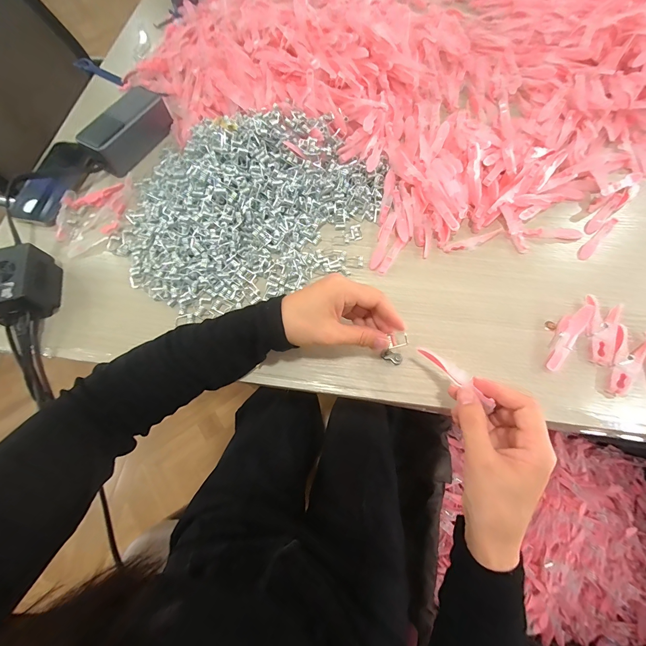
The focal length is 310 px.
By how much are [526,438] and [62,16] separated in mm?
2689

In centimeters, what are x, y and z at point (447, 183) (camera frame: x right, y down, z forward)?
(15.4, -17.3, 38.4)

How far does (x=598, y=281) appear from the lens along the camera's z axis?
0.372 meters

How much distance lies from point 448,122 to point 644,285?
319 millimetres

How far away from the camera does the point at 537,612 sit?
2.037ft

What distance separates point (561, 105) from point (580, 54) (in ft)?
0.340

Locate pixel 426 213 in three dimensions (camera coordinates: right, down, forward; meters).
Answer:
(0.132, -0.139, 0.396)

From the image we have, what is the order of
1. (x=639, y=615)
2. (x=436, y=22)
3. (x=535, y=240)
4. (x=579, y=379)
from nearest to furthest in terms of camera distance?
(x=579, y=379)
(x=535, y=240)
(x=436, y=22)
(x=639, y=615)

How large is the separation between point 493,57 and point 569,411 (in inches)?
21.42

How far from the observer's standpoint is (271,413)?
576 mm

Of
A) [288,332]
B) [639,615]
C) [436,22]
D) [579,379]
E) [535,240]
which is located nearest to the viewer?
[288,332]

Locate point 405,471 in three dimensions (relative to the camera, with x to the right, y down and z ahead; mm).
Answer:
(189, 342, 715)

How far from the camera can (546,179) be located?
40.1cm

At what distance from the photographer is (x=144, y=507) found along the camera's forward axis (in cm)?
93.8

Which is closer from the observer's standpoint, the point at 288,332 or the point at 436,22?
the point at 288,332

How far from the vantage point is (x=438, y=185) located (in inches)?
15.32

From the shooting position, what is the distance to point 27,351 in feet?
1.170

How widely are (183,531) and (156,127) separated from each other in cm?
61.8

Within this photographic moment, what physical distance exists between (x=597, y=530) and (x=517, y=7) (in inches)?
40.67

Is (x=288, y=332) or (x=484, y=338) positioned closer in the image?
(x=288, y=332)

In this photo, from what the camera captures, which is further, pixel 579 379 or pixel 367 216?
pixel 367 216

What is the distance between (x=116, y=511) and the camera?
0.910 m

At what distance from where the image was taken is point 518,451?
0.780 feet
